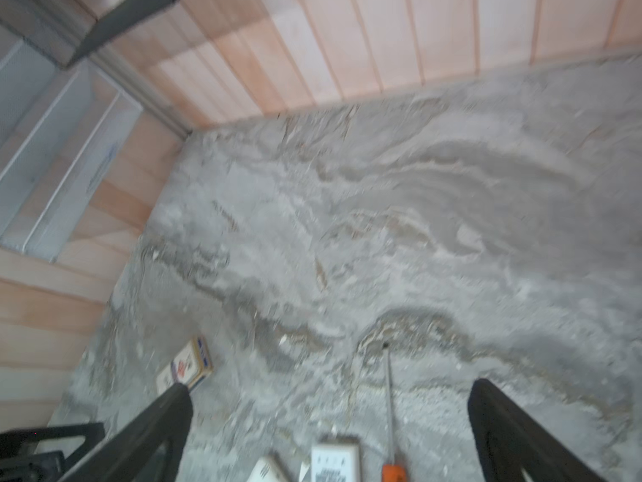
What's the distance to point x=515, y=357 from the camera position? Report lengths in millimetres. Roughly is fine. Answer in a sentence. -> It's about 249 millimeters away.
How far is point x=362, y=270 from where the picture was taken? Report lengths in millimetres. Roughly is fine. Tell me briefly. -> 354 millimeters.
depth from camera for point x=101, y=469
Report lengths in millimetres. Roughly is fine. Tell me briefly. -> Approximately 63 millimeters.
